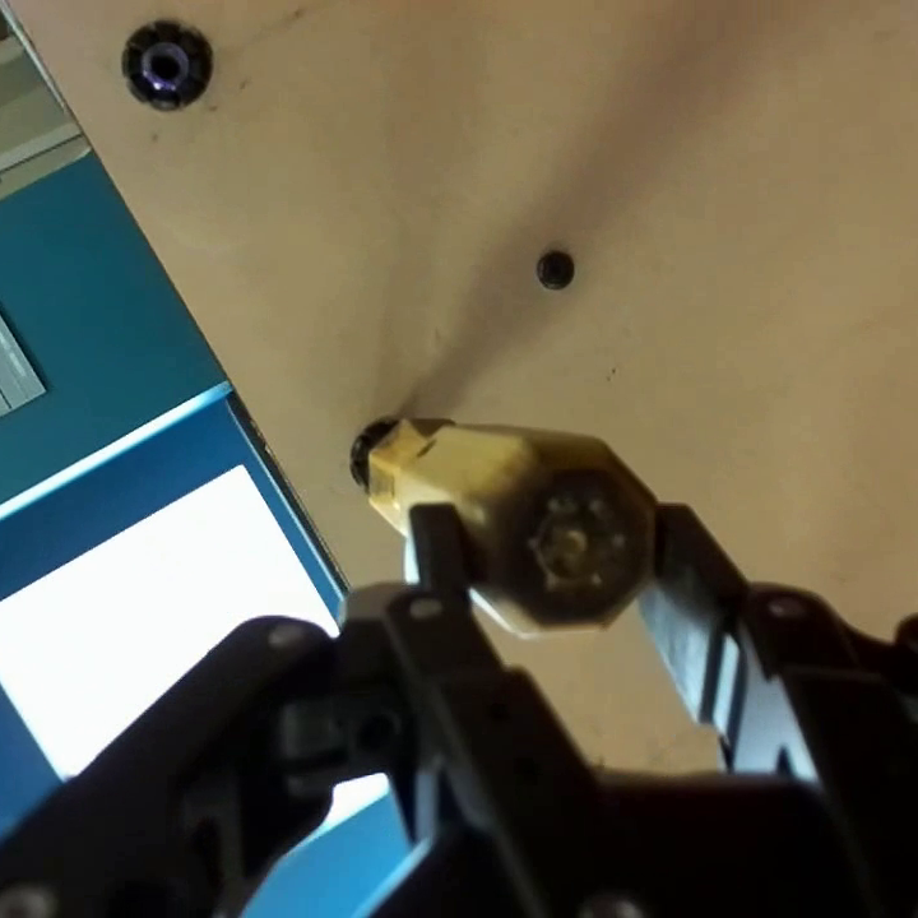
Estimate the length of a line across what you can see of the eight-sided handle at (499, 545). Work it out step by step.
Physical size ≈ 3.5 cm
Endpoints: (492, 618), (512, 427)
Apparent size = √((512 - 492)² + (618 - 427)²) = 192 px
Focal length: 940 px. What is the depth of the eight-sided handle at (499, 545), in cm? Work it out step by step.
Depth = focal length · physical size / apparent size = 940 · 3.5 / 192 = 17.1 cm
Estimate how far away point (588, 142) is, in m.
0.33
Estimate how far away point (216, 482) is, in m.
3.17
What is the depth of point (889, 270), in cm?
35.3
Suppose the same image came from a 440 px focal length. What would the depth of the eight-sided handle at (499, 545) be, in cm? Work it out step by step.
Depth = focal length · physical size / apparent size = 440 · 3.5 / 192 = 8.0 cm
